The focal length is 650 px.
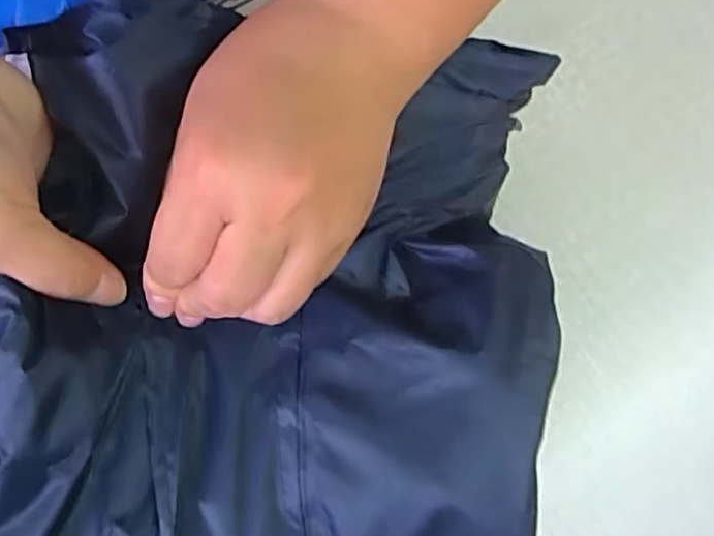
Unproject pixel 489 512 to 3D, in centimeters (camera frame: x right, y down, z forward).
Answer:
(4.4, 8.5, 23.4)

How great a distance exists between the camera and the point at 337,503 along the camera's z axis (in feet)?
0.789

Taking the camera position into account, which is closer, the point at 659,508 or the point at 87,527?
the point at 87,527

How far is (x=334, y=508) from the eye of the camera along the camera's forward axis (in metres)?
0.241

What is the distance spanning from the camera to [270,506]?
24.2 cm

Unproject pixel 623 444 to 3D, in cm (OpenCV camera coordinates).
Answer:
(14.2, 9.7, 38.4)

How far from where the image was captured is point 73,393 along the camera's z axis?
22.1 cm

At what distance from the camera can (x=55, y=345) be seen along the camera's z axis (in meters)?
0.213

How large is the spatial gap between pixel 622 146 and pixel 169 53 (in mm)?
290

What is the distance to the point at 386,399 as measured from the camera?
23.9 centimetres

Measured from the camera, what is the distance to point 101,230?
23.3 cm

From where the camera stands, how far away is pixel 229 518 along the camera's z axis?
0.239 meters

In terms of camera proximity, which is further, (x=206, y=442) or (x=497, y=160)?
(x=497, y=160)

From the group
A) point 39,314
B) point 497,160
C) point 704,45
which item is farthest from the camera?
point 704,45

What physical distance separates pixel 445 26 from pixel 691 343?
0.264 m

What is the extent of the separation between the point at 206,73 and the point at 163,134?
29 mm

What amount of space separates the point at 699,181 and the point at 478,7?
250 mm

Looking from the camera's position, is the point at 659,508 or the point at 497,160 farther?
the point at 659,508

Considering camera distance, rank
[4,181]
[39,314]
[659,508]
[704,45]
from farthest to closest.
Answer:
[704,45], [659,508], [39,314], [4,181]

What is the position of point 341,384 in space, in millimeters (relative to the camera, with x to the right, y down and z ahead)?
(-7, 43, 244)

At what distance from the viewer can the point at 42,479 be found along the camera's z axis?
0.222 m

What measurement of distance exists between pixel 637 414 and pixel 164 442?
26.9 cm

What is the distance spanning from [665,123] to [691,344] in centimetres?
13.2
